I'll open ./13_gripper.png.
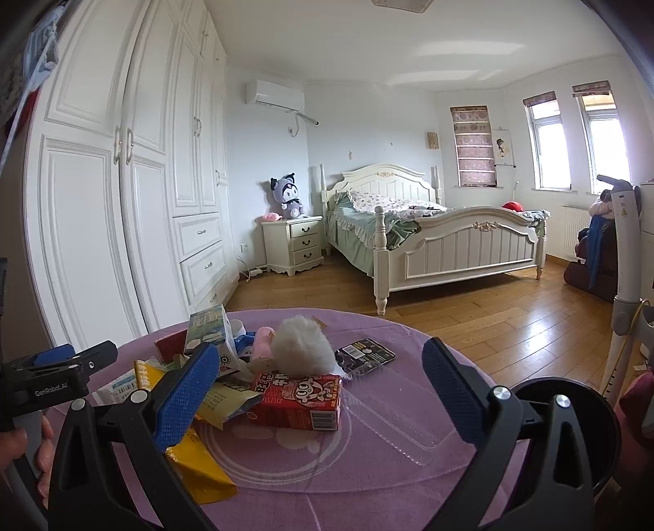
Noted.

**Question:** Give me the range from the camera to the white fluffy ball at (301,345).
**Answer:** 23 centimeters

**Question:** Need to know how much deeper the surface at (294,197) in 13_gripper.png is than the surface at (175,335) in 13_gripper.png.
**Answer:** 263 centimeters

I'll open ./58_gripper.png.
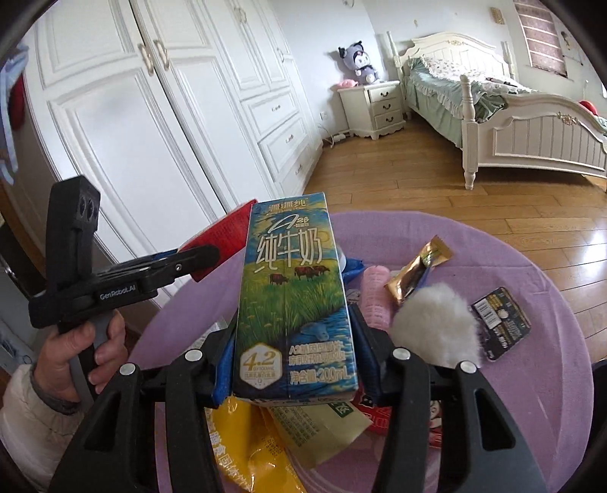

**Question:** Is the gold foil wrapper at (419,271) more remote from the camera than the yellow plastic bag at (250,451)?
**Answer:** Yes

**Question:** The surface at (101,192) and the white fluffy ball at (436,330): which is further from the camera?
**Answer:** The surface at (101,192)

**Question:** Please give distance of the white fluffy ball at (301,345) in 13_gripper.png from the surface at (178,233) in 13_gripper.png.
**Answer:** 121 centimeters

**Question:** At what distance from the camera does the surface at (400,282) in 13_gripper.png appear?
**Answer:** 162 centimeters

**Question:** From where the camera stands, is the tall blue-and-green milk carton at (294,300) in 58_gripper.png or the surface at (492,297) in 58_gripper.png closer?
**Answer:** The tall blue-and-green milk carton at (294,300) in 58_gripper.png

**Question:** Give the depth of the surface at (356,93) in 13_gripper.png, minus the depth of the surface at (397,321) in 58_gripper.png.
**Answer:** 294 centimeters

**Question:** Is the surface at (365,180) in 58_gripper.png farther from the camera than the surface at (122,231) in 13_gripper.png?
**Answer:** Yes

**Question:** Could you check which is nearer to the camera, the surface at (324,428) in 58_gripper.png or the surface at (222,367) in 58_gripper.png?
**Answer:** The surface at (222,367) in 58_gripper.png

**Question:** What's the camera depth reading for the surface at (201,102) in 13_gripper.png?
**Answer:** 138 centimeters

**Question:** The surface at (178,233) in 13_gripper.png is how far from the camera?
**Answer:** 116 centimeters

